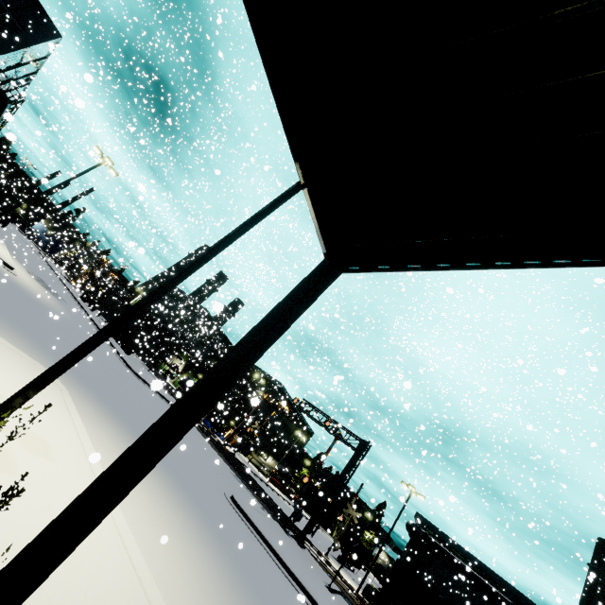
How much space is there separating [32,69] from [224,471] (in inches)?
1920

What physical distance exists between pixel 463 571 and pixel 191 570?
4178 centimetres

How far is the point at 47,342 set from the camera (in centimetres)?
1297

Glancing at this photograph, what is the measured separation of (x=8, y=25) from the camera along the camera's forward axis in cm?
2439

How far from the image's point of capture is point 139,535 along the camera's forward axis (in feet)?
21.1

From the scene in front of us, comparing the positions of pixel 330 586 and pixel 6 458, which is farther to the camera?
pixel 330 586

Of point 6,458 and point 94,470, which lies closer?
point 6,458

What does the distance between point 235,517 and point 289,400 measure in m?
52.0

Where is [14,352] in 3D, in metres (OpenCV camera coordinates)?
(-7.87, 1.36, 8.27)

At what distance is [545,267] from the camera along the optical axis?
3.79m

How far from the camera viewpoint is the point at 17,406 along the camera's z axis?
509 cm

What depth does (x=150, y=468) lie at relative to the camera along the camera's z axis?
10.8ft

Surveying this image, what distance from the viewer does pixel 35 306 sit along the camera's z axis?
17.0m

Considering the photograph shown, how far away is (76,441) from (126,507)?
1891 mm

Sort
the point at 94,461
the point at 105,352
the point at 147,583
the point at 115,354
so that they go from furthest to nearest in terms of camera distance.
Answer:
the point at 115,354 → the point at 105,352 → the point at 147,583 → the point at 94,461

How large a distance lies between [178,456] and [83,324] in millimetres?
19142

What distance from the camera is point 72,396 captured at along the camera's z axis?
395 inches

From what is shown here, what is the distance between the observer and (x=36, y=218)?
79.1m

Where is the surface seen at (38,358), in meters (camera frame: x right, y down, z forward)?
(-9.06, 1.93, 10.37)

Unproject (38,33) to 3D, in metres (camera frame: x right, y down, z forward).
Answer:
(-22.18, -22.57, 25.39)

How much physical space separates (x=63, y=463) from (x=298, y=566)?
14.8 m

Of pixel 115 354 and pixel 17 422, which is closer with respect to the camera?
pixel 17 422

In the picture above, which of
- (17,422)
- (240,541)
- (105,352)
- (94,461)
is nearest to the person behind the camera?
(94,461)
